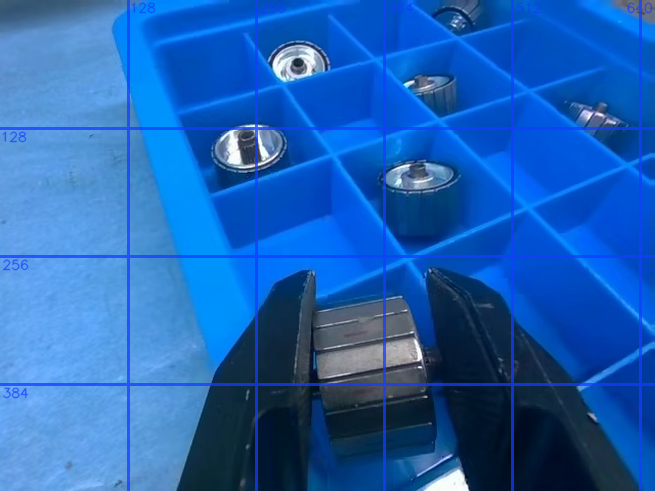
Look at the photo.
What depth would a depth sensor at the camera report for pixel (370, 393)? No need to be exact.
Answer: approx. 3in
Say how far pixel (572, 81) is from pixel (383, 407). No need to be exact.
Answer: approx. 8in
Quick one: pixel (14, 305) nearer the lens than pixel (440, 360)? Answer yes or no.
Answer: no
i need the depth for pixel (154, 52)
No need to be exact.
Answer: approx. 7in
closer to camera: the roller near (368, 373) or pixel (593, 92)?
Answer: the roller near (368, 373)
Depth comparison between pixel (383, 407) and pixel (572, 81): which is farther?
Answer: pixel (572, 81)
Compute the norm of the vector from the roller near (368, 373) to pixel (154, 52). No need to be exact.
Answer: approx. 7in
